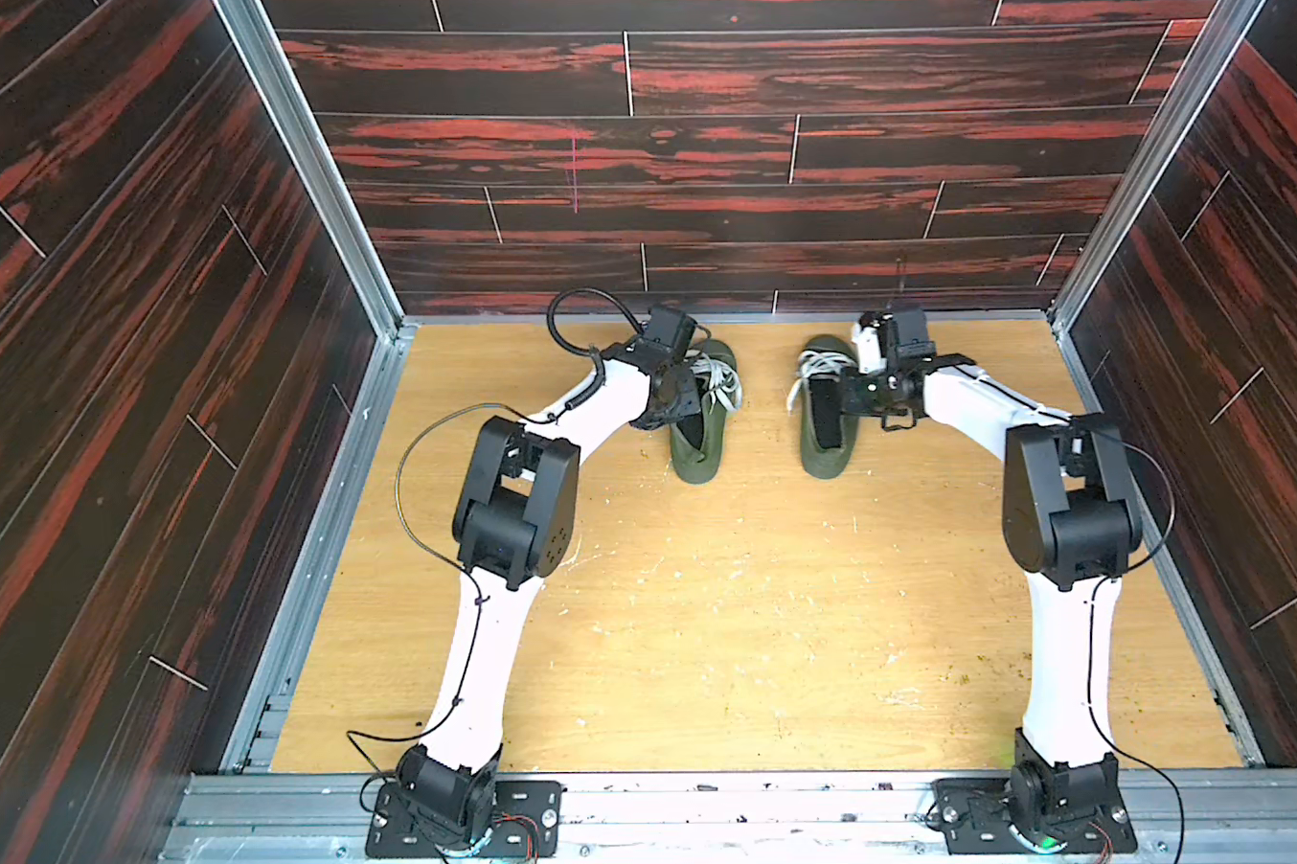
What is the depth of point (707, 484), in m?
1.013
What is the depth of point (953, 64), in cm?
90.1
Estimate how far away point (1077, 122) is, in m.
0.963
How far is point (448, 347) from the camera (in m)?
1.199
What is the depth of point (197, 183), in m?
0.787
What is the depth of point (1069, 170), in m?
1.024
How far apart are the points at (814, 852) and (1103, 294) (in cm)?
93.8
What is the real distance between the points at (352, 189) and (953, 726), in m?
1.101
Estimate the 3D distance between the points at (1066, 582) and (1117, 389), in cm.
65.7
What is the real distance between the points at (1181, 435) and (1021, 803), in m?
0.564
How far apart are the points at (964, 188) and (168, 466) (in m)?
1.079
